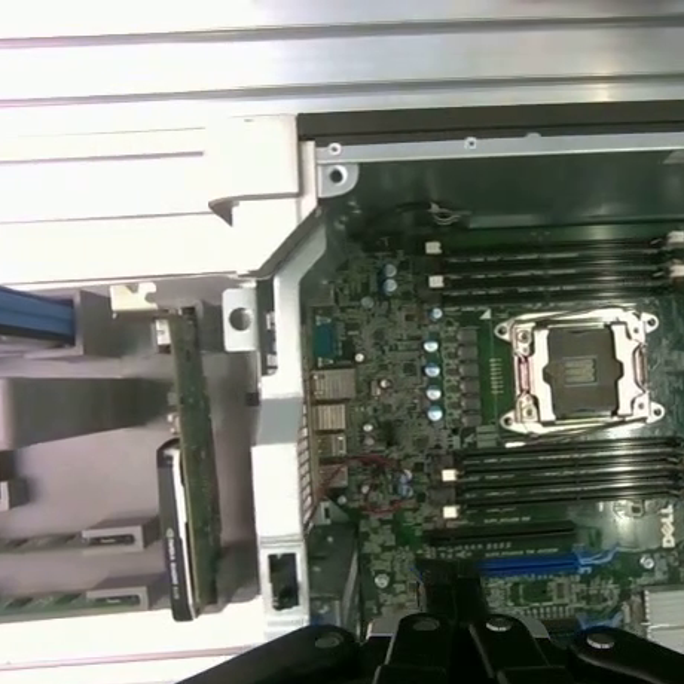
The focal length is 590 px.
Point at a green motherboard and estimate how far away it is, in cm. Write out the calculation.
Position in the image: (417, 378)
Opposite edges: (552, 227), (564, 633)
Apparent size = √((564 − 552)² + (633 − 227)²) = 406 px
Real size ≈ 25.1 cm
Depth = focal length × real size ÷ apparent size = 590 × 25.1 ÷ 406 = 36.5 cm
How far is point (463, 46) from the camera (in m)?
0.387
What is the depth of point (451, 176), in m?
0.239
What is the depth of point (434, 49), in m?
0.386
